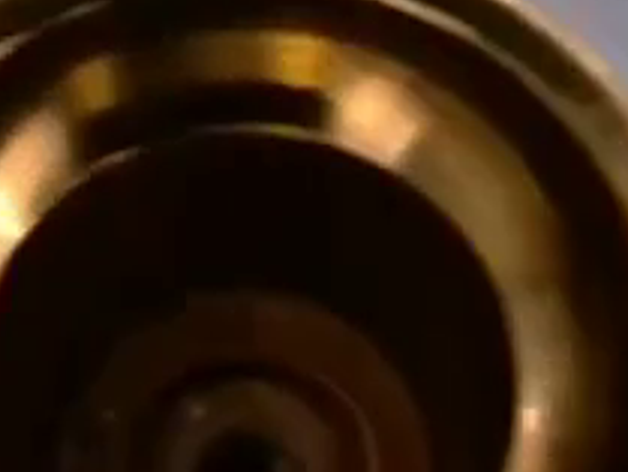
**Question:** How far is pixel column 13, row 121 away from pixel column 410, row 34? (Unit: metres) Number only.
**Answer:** 0.028

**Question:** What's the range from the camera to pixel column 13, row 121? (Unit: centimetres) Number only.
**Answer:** 6.8

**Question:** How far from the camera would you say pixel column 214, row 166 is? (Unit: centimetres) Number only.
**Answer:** 7.9

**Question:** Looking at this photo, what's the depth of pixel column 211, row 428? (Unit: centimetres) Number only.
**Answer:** 9.0

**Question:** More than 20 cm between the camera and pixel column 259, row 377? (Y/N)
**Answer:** N

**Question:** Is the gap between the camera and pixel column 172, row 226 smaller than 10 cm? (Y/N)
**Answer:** Y

